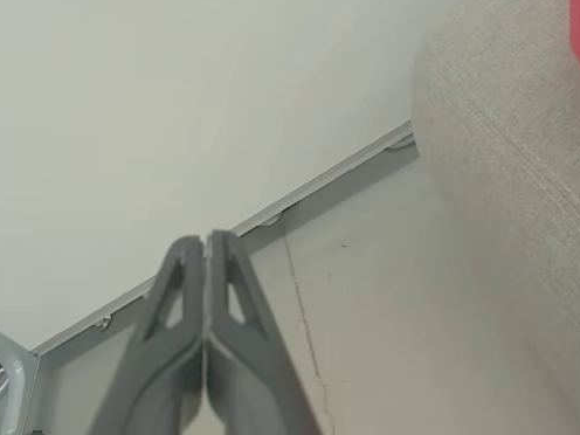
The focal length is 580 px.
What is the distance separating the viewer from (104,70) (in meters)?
0.679

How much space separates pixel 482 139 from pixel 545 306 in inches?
3.96

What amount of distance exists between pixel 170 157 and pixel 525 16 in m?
0.510

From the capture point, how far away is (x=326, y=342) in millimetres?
744

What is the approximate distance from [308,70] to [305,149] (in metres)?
0.116

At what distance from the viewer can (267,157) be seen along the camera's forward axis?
804 millimetres

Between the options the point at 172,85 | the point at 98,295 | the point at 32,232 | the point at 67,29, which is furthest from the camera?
the point at 98,295

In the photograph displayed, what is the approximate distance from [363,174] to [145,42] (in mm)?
404

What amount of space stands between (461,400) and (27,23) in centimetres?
62.7

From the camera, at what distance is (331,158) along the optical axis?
83.0 centimetres

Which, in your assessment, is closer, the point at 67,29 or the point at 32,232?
the point at 67,29

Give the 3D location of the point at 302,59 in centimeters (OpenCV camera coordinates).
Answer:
(1.4, -20.0, 73.0)

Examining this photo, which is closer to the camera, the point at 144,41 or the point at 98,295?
the point at 144,41

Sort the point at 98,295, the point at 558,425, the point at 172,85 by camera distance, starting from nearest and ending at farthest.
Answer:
the point at 558,425, the point at 172,85, the point at 98,295

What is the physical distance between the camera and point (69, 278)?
2.828ft

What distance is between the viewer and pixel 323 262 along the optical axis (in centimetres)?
84.2

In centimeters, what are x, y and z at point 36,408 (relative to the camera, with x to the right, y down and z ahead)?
(-44.4, 33.8, 96.2)

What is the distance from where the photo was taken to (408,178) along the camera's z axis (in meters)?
0.865

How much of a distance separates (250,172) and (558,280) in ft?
1.833

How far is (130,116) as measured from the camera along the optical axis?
0.723 meters

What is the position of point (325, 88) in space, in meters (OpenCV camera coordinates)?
(0.044, -0.169, 0.761)

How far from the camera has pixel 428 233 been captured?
0.778m
